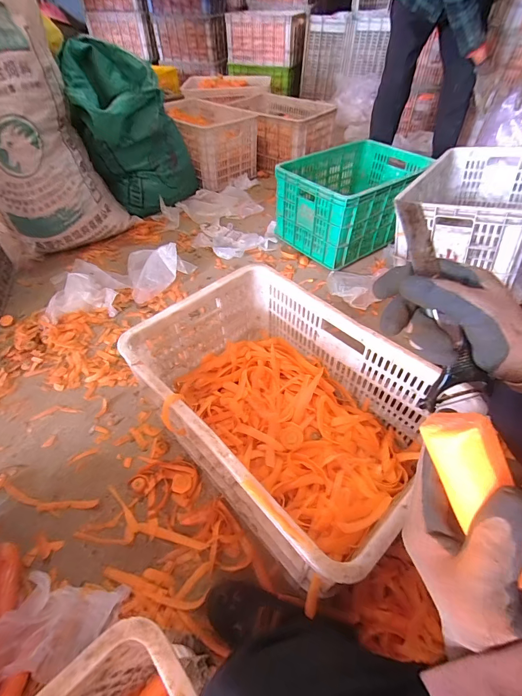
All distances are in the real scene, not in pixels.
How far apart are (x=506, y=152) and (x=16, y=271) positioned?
1.739 meters

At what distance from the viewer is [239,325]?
2.669ft

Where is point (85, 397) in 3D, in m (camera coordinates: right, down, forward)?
(-0.443, 0.124, 0.839)

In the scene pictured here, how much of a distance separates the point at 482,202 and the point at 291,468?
4.120 ft

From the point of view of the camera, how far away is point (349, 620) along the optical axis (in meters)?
0.534

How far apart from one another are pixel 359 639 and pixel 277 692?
413 mm

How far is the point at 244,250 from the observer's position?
4.100 feet

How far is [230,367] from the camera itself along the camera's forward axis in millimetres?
755

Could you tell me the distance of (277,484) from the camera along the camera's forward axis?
0.625m

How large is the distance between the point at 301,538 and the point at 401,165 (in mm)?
1385

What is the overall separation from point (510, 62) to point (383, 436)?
1.793m

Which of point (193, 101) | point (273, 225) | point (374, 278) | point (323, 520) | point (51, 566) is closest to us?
point (323, 520)

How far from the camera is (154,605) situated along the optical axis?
0.559 meters

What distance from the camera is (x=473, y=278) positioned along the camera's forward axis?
11.22 inches

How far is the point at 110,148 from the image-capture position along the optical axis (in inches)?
47.58

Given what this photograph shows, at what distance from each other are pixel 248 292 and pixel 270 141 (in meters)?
1.295

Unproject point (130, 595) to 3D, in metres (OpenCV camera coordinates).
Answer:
(-0.222, 0.422, 0.568)

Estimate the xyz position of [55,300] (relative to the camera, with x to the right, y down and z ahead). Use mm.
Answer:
(-608, -140, 986)

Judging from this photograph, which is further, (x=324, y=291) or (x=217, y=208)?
(x=217, y=208)

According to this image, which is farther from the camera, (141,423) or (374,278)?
(374,278)

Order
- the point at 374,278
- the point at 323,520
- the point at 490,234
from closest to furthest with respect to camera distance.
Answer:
1. the point at 323,520
2. the point at 490,234
3. the point at 374,278

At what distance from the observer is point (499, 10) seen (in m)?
1.345

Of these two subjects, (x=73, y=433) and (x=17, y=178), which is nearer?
(x=73, y=433)
